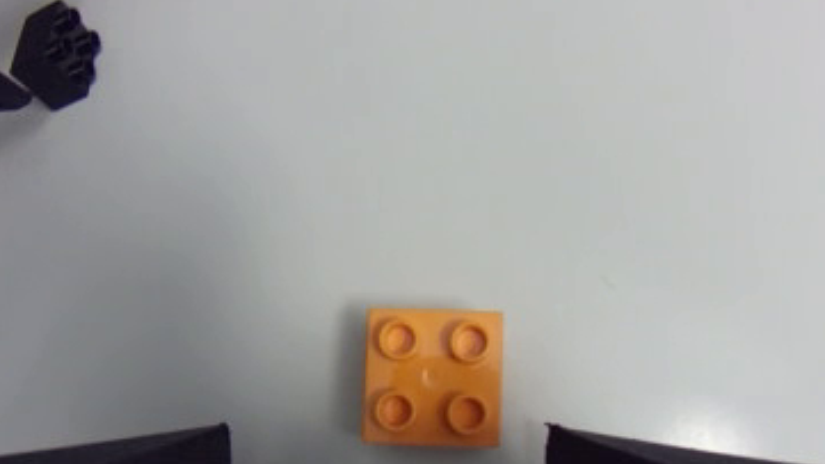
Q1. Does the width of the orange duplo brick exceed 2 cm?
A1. Yes

